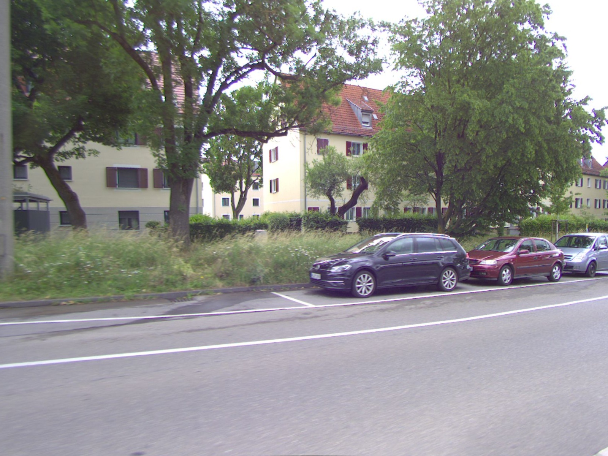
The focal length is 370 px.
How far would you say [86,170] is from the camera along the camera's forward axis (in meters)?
25.0

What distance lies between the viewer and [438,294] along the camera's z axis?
8748mm

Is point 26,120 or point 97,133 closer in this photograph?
point 26,120

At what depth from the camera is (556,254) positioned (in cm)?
1220

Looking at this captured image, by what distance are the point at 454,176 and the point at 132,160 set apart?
20660 mm

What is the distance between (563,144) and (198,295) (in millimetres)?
16635

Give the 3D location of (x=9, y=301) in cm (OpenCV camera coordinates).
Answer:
(-556, 134, 723)

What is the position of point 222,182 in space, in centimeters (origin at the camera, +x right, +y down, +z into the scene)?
(-963, -522, 4469)

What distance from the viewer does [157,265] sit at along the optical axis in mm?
10726

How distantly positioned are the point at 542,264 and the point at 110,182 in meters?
25.0

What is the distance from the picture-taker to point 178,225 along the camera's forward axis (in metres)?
15.0

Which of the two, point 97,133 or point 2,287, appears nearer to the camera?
point 2,287

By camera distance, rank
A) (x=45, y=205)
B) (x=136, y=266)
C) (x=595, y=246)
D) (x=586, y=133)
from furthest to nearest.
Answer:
(x=45, y=205)
(x=586, y=133)
(x=595, y=246)
(x=136, y=266)

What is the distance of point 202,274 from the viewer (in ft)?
31.3

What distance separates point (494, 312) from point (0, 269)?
10.0m

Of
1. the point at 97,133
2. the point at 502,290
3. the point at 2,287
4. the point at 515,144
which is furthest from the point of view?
the point at 97,133

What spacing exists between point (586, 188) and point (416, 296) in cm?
6067

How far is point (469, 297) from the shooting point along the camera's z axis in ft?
28.0

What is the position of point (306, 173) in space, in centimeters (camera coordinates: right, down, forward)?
(15, -376, 2707)

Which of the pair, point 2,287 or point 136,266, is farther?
point 136,266

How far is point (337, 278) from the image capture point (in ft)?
27.9

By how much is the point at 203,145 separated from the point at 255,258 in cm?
579

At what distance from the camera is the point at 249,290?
9.42 meters
